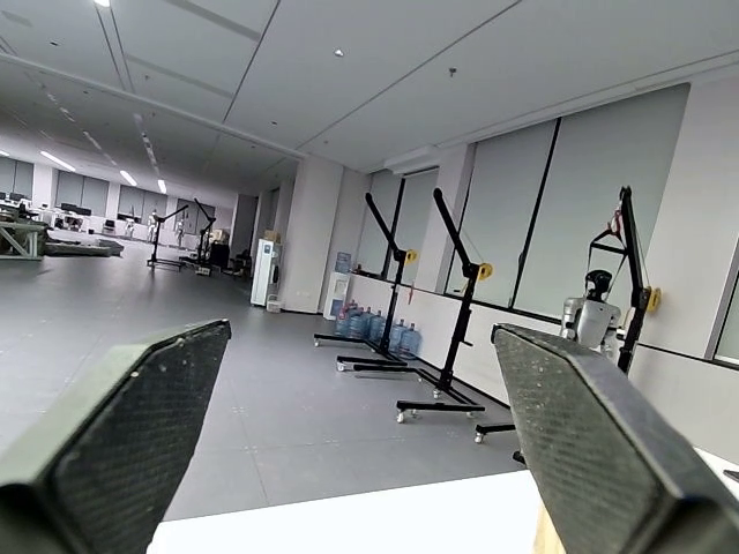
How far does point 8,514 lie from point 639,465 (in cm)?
8.2

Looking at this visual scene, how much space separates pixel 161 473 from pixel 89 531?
0.73 inches

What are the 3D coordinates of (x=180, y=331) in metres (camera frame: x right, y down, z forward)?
(-0.043, 0.007, 0.080)

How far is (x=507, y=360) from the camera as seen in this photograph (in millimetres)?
92

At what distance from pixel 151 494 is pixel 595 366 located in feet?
0.282

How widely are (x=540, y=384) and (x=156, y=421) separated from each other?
3.10 inches

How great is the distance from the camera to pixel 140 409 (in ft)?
0.204

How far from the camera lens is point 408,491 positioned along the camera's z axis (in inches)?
23.58

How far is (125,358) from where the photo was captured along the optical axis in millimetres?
66

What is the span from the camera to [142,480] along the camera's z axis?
0.062 m

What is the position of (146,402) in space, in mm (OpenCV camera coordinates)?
(-41, 18, 64)

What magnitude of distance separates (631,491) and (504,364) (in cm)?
4.5

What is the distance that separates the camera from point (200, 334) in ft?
0.280

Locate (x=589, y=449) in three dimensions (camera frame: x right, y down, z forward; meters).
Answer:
(0.038, 0.025, 0.060)

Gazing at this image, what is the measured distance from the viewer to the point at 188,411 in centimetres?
8.0

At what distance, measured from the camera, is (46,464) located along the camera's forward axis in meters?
0.043

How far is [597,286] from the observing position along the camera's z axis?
1788mm
